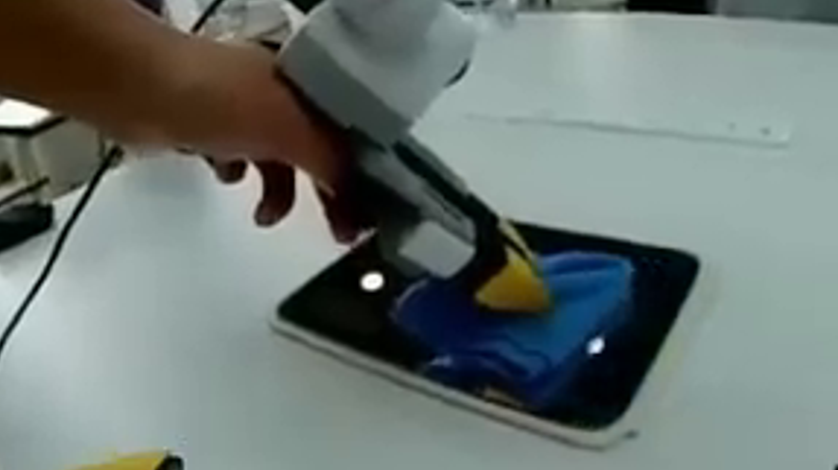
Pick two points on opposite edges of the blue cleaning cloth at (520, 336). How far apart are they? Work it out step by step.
True span ≈ 10.8 cm
Endpoints: (433, 354), (630, 314)
Apparent span = sqrt((630 - 433)^2 + (354 - 314)^2) = 201 px
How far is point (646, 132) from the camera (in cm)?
57.4
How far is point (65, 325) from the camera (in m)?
0.39
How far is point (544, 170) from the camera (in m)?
0.53
